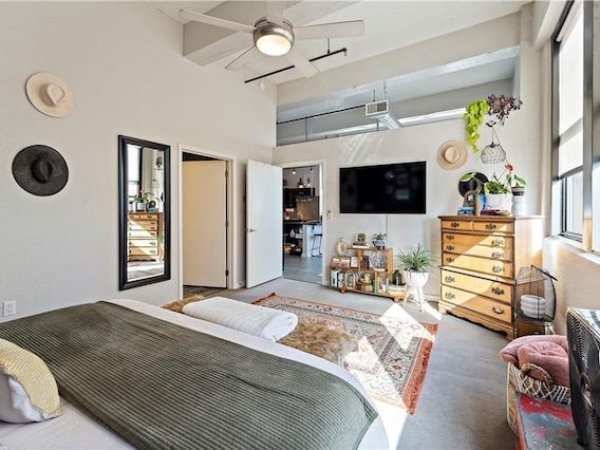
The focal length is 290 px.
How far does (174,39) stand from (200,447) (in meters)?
4.34

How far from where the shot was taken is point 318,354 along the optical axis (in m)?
1.48

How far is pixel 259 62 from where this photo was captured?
4.50m

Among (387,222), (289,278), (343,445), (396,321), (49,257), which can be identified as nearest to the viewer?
(343,445)

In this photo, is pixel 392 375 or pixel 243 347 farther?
pixel 392 375

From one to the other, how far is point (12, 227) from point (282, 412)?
2.88 meters

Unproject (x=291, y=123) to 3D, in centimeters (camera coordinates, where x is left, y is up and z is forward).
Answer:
(24, 263, 740)

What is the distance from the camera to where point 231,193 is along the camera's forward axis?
4608mm

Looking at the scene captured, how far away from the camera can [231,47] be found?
3467mm

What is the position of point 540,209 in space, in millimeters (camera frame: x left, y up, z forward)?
(-2758, 178, 3351)

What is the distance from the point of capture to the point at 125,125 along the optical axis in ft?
10.4

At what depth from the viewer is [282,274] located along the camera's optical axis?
18.6ft

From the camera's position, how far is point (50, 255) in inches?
103

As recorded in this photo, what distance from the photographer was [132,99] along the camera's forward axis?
323cm

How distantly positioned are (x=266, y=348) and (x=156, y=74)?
3.57 meters

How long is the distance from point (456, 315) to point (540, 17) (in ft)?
10.7

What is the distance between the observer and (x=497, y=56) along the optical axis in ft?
12.2

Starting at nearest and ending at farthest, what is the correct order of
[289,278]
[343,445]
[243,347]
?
[343,445] → [243,347] → [289,278]

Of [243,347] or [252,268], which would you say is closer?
[243,347]

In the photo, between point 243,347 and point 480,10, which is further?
point 480,10

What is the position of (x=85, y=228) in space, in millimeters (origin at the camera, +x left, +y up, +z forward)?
(2168, -36, 2862)

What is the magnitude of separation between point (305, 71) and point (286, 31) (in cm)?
82

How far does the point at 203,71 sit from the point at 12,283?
130 inches
